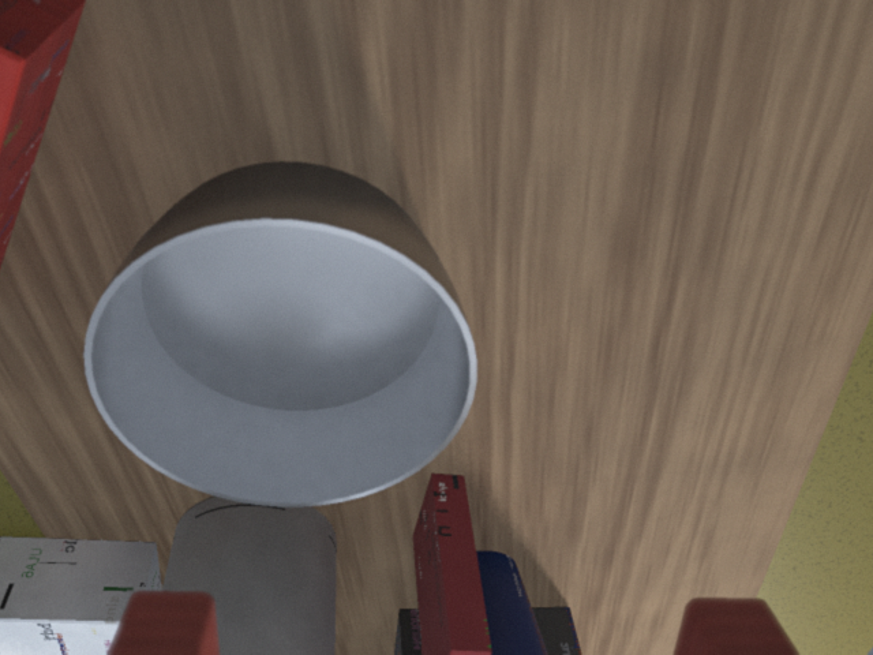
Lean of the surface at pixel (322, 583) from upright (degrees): 0°
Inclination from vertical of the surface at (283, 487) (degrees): 3°
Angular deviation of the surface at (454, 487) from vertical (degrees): 0°
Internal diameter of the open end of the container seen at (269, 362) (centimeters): 9.9 centimeters
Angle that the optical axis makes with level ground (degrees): 51°
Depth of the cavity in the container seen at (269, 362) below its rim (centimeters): 3.5 centimeters
